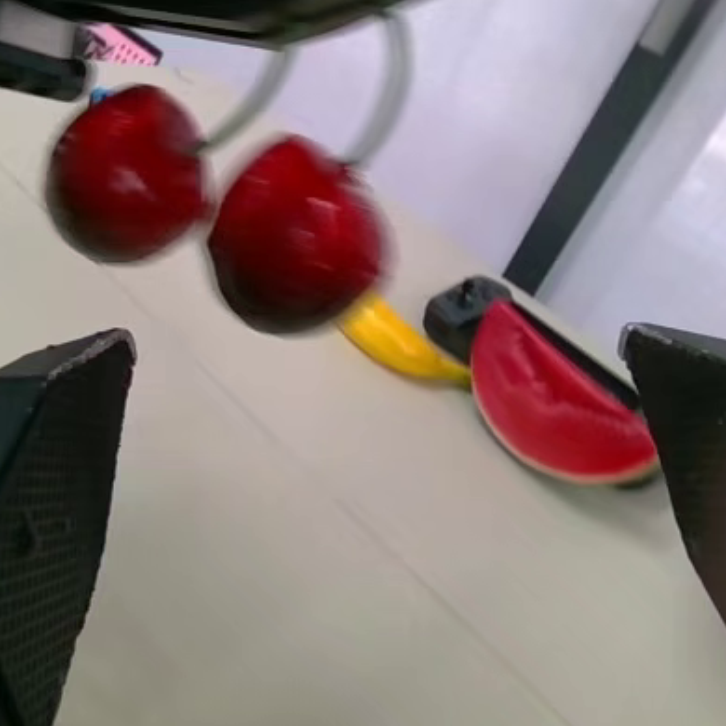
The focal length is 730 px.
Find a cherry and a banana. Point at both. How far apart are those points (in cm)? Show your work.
Cherry: at (296, 244), depth ~ 9.6 cm
Banana: at (382, 326), depth ~ 49.3 cm
Gap across the image ~ 5.4 cm
Depth gap = 49.3 - 9.6 = 39.7 cm
Distance = sqrt(gap across the image**2 + depth gap**2) = sqrt(5.4**2 + 39.7**2) = 40.1 cm
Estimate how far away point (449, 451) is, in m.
0.436
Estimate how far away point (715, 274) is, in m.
0.738
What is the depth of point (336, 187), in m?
0.097
